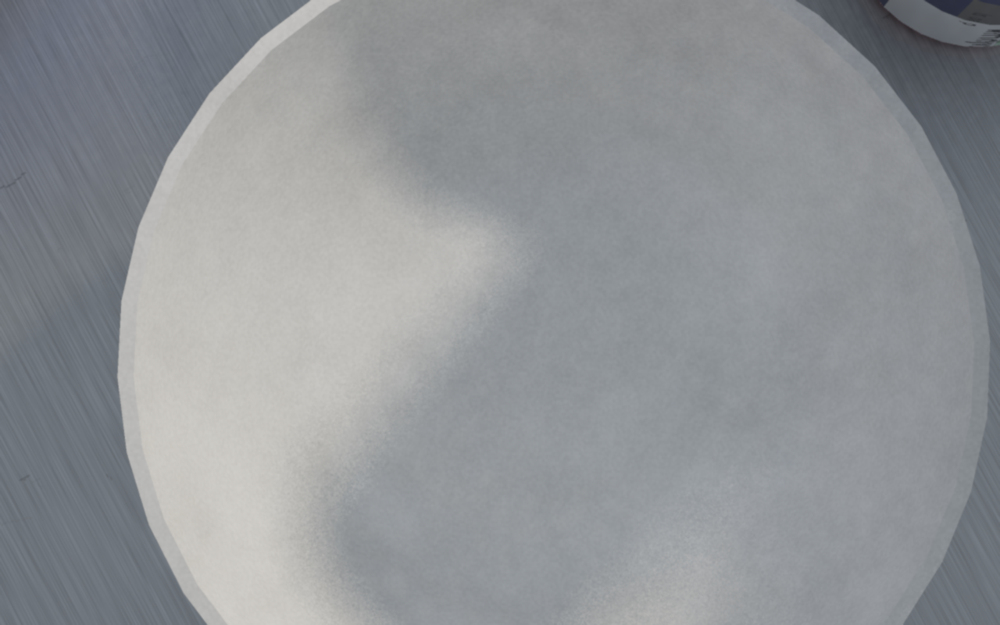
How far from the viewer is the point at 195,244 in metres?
0.610

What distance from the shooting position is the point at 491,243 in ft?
2.104

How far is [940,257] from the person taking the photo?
0.602 metres

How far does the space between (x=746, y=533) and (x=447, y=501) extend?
0.198 ft

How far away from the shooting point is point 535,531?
2.094ft

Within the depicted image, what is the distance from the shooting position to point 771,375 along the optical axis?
25.12 inches

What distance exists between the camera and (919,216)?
604 millimetres

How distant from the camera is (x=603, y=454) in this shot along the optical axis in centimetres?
63.9

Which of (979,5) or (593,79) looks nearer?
(979,5)

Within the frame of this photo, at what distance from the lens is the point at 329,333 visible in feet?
2.094

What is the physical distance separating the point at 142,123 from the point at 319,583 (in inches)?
4.04

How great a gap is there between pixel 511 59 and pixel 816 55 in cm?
6.3

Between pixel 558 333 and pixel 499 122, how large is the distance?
44 mm

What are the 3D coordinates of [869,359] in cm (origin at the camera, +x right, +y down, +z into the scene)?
(7.3, 0.9, 62.2)

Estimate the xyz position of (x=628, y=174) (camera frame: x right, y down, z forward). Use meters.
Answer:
(0.026, -0.028, 0.641)

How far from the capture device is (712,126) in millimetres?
630

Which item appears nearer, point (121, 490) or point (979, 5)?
point (979, 5)

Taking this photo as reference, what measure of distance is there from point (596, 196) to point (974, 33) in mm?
82

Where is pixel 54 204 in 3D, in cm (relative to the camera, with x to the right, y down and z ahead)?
(-9.1, -2.2, 64.6)

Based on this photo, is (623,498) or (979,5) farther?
(623,498)
